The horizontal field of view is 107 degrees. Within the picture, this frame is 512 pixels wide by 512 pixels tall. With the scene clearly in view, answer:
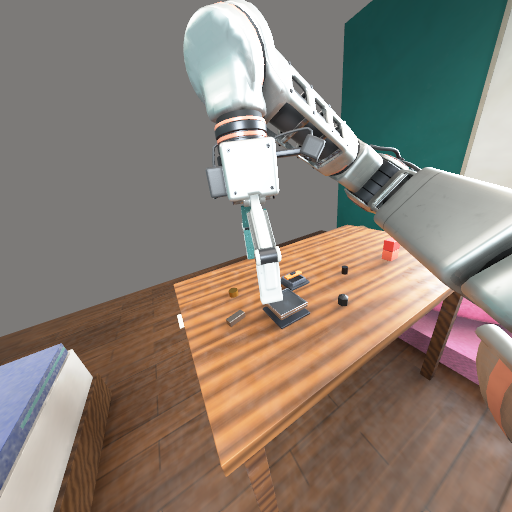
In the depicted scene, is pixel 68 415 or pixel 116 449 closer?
pixel 68 415

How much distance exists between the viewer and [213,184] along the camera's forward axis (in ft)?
0.763

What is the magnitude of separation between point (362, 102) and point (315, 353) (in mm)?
3061

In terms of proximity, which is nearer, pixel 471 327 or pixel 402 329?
pixel 402 329

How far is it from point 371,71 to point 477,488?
335.7 centimetres

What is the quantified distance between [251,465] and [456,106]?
2844 millimetres

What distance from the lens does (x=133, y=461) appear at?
0.936 metres

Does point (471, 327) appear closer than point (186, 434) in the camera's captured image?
No

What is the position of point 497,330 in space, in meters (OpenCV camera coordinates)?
(0.173, 0.054, 0.135)

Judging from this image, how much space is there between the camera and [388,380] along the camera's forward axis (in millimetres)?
1116

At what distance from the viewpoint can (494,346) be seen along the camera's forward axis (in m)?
0.130

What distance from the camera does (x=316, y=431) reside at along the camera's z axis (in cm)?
94.7

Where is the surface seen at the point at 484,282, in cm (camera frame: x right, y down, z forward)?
(21.0, 2.4, 17.3)

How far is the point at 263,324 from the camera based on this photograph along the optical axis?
57.2 centimetres

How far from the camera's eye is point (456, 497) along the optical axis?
0.715 meters

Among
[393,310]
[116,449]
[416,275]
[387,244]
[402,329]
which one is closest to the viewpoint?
[402,329]

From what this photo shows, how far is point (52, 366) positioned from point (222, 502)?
961mm

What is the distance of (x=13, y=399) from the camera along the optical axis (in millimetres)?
729

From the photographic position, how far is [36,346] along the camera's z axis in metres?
1.795

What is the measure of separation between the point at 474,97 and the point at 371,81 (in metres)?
1.036

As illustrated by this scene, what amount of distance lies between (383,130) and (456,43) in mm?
729

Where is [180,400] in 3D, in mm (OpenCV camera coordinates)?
(-470, 900, 1170)

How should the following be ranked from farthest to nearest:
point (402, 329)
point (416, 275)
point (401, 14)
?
point (401, 14)
point (416, 275)
point (402, 329)
